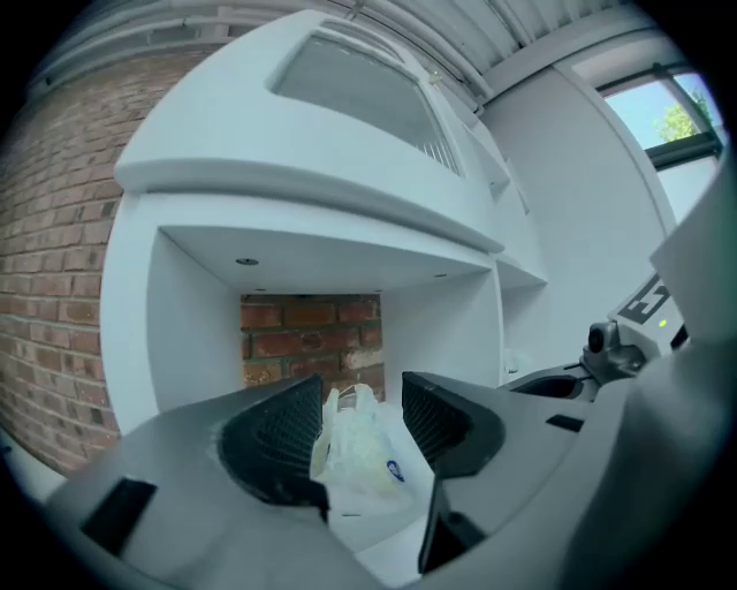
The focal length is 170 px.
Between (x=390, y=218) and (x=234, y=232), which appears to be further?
(x=390, y=218)

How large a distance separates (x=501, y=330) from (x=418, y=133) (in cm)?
22.7

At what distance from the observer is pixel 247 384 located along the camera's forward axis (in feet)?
0.921

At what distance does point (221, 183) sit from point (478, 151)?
540mm

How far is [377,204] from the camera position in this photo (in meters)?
0.086

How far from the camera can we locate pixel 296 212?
0.233 feet

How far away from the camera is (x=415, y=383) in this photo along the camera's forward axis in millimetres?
81

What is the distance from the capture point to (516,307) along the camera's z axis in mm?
649

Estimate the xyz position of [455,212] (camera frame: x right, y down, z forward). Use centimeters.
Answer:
(6.5, -5.9, 11.5)

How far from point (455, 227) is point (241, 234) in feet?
0.439

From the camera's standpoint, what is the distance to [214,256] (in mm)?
83

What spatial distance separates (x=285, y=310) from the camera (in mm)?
343

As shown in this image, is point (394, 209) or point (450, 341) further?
point (450, 341)

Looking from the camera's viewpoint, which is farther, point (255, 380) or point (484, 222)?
point (255, 380)

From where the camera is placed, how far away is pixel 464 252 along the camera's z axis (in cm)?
13.8

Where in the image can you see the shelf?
(150, 333)

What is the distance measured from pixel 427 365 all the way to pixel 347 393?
0.800 feet

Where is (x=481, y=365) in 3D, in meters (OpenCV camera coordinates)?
(0.132, 0.086, 0.173)
